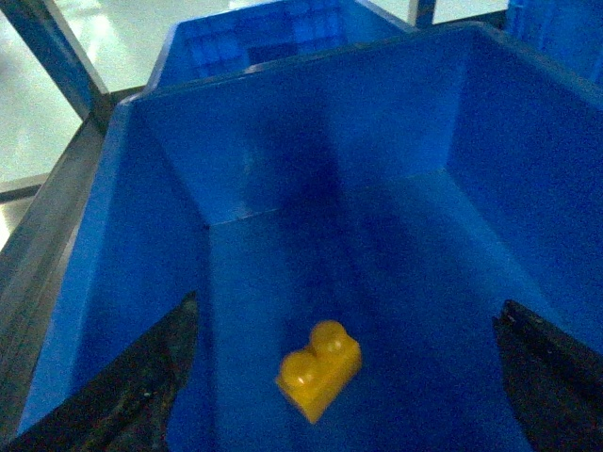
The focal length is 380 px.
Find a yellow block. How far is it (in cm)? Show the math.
Location: (318, 369)
Opposite edges: (290, 400), (351, 337)
Size in the image = √((351 - 290)² + (400 - 337)²) = 88 px
Actual size ≈ 6.2 cm
Distance = focal length × actual size / size in the image = 380 × 6.2 / 88 = 26.8 cm
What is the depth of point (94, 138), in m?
0.72
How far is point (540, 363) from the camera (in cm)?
8.4
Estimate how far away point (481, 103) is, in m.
0.36
